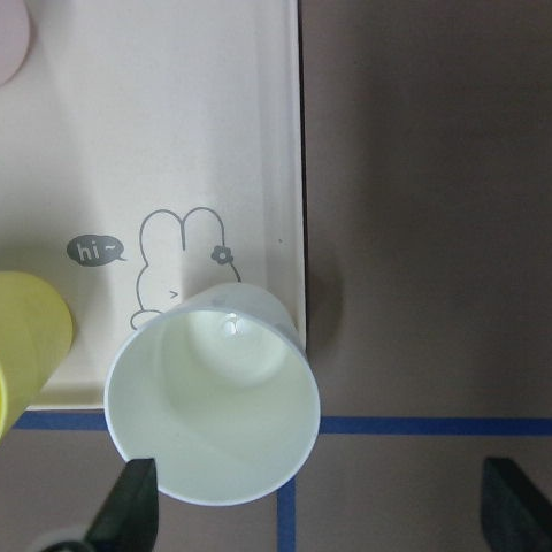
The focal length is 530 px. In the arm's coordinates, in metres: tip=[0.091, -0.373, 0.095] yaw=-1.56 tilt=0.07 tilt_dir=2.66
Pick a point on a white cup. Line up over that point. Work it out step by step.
White cup: pixel (213, 407)
Going straight down, the gripper lands at: (321, 424)
Error right in the picture ≈ -0.050 m
Error up in the picture ≈ -0.018 m, after correcting for the viewing angle (in raw pixels, the point is above the landing spot)
Picture right, in the arm's axes = (cos(yaw), sin(yaw)) = (cos(-1.56), sin(-1.56)) = (0.011, -1.000)
Picture up, in the arm's axes = (-sin(yaw), cos(yaw)) = (1.000, 0.011)
Move = error right · picture right + error up · picture up = -0.050 · (0.011, -1.000) + (-0.018) · (1.000, 0.011) = (-0.019, 0.050) m
Target = tip + move = (0.091, -0.373) + (-0.019, 0.050) = (0.072, -0.323) m
Distance to move = √((-0.019)² + 0.050²) = 0.053 m
Lined up before the move (within 0.02 m)? 0.053 ≥ 0.02, so no
